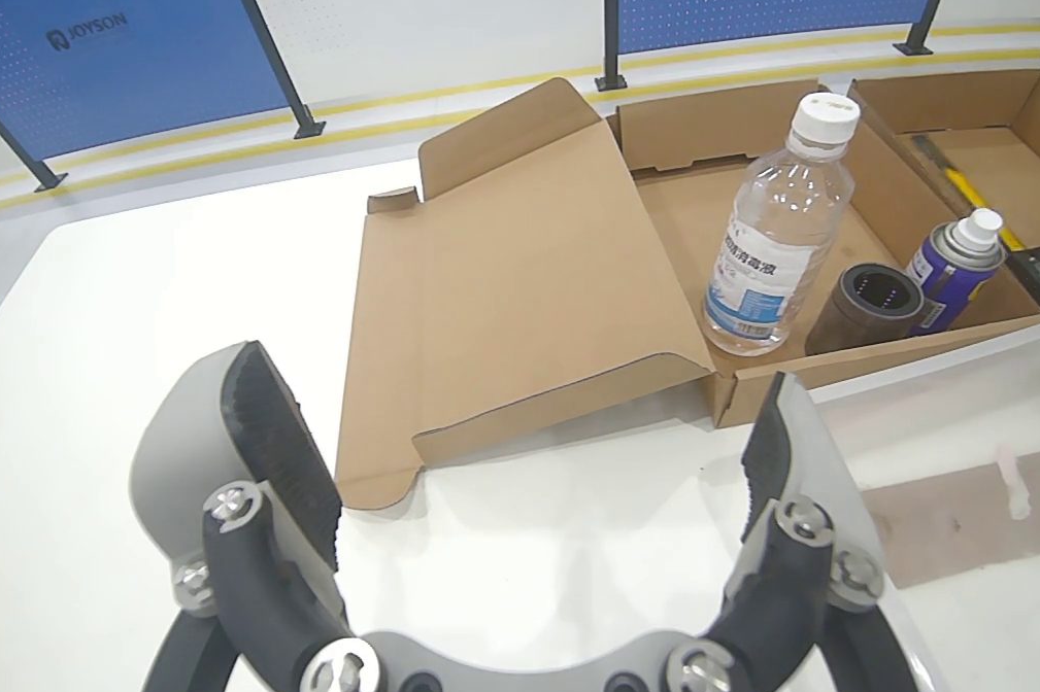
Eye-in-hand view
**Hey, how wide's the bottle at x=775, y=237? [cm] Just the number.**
6

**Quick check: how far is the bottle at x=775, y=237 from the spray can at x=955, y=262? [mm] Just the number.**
116

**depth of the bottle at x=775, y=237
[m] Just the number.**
0.29

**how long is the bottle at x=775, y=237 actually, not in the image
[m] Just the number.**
0.18

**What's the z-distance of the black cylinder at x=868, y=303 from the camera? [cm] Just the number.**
31

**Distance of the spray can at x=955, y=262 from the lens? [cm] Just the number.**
29

